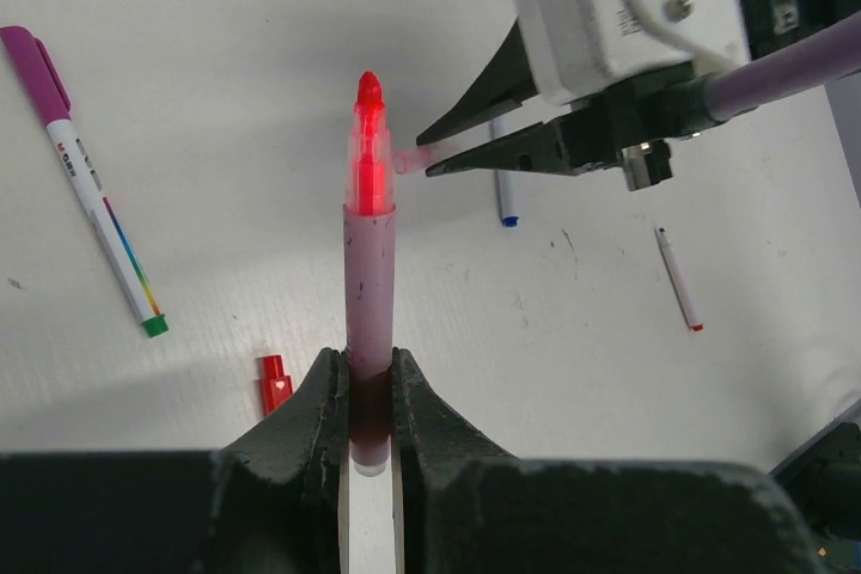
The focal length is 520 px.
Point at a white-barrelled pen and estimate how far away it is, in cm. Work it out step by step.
Pixel: (676, 274)
Edges: (659, 227), (697, 330)
Size in the image = √((697 - 659)² + (330 - 227)²) = 110 px
Real size ≈ 8.7 cm
Depth = focal length × real size / size in the image = 520 × 8.7 / 110 = 41.1 cm
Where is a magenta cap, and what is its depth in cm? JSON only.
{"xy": [28, 54], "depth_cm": 21.5}
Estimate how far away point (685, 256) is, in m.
0.42
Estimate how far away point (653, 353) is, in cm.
38.6
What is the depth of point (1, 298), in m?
0.21
